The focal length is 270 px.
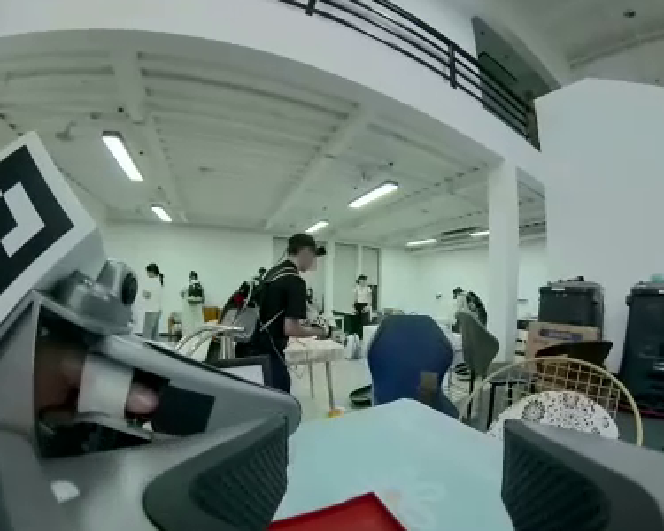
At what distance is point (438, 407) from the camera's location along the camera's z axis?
1.016 meters

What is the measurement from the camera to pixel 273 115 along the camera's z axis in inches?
98.08

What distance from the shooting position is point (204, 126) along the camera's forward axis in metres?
2.644

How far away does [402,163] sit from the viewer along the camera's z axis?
127.44 inches

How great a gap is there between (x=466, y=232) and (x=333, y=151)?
3.560 meters

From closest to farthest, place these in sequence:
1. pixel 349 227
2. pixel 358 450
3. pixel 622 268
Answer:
1. pixel 358 450
2. pixel 622 268
3. pixel 349 227

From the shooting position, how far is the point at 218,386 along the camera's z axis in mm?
109

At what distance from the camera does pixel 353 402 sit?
257.9 cm

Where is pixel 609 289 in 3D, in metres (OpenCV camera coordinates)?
(2.576, 0.160, 1.666)

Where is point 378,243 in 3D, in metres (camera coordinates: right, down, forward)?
(0.928, -0.465, 5.460)

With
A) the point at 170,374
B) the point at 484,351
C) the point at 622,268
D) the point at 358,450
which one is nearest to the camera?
the point at 170,374

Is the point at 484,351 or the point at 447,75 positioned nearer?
the point at 484,351

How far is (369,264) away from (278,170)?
2609 millimetres

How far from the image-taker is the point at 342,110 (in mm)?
2333

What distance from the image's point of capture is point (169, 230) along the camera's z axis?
5.574m

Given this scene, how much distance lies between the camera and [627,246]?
5.078 feet

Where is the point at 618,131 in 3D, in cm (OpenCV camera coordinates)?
(278.6, -152.1, 163.6)

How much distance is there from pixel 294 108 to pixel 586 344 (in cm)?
291.6

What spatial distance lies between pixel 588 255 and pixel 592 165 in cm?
101.1

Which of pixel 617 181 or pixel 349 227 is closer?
pixel 617 181

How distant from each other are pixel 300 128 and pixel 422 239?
351.4cm

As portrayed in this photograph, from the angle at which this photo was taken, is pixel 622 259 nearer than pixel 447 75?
Yes

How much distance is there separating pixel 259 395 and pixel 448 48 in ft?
11.075
